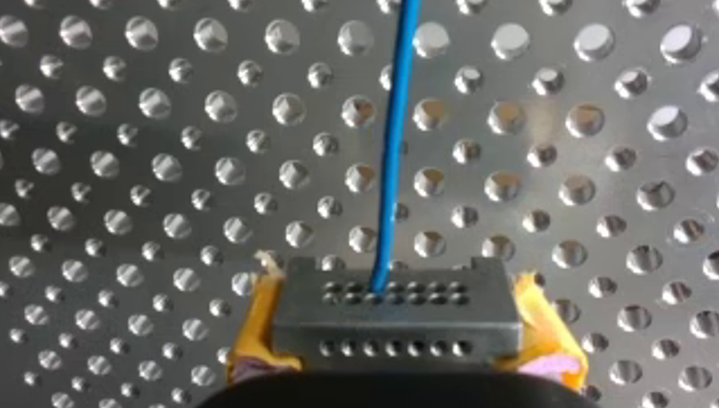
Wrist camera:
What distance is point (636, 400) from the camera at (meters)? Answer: 0.210 meters
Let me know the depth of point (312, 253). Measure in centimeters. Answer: 21.1 centimeters
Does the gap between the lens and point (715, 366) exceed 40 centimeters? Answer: no
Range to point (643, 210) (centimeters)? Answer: 18.2 centimeters
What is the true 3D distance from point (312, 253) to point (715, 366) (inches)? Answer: 4.9 inches
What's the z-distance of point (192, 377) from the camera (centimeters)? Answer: 24.5 centimeters
